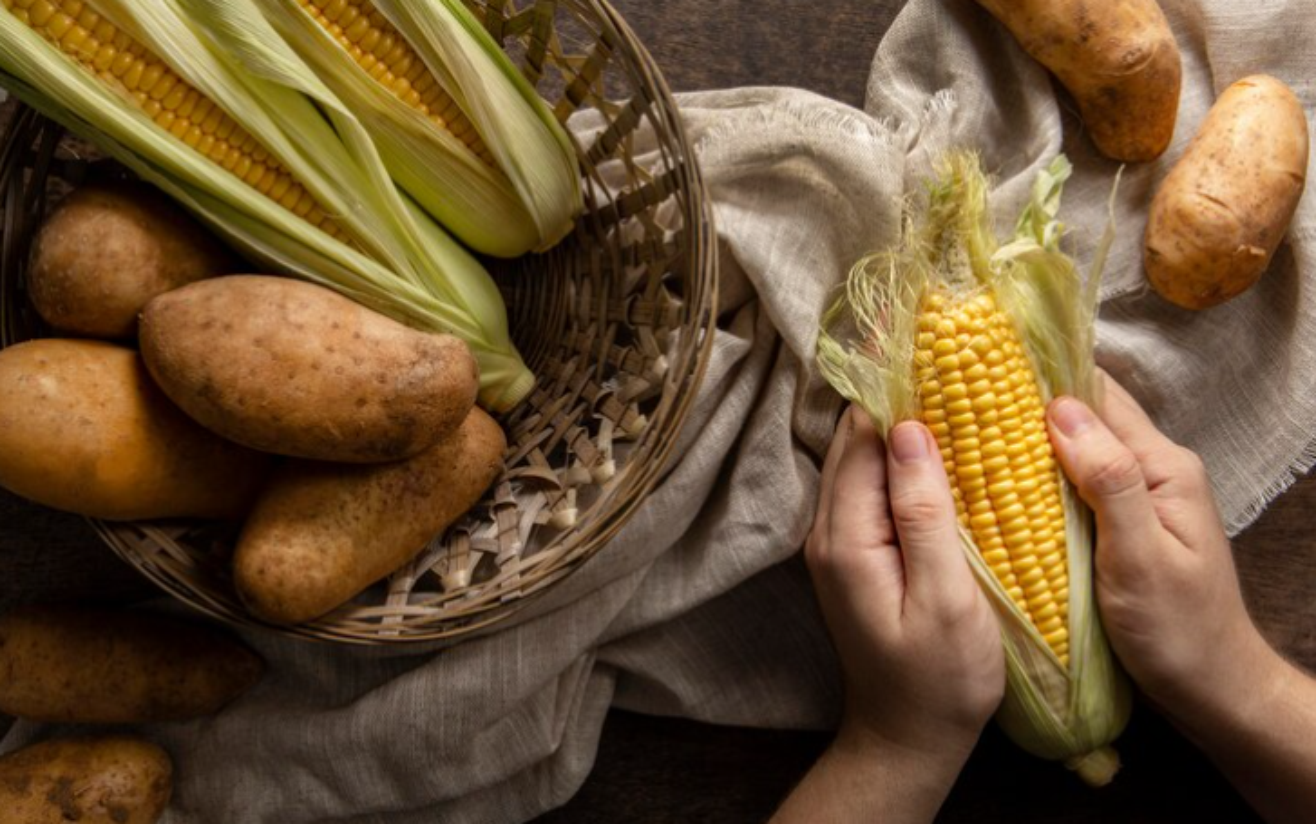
The segment joining the green corn husk near column 1058, row 366 and the potato near column 305, row 370 has a length of twenty-nine centimetres.
The z-distance from the camera to the green corn husk near column 1058, row 366 is fifty-nine centimetres.
In camera coordinates, point column 292, row 507 has a depth of fifty-four centimetres.
Point column 996, row 354 is at a depth of fifty-seven centimetres.
The potato near column 305, row 370 is at a depth of fifty-two centimetres.
The distance between the camera and point column 357, row 66 comes out to fifty-five centimetres.
The estimated depth of point column 158, row 165 from the camera is fifty-three centimetres.
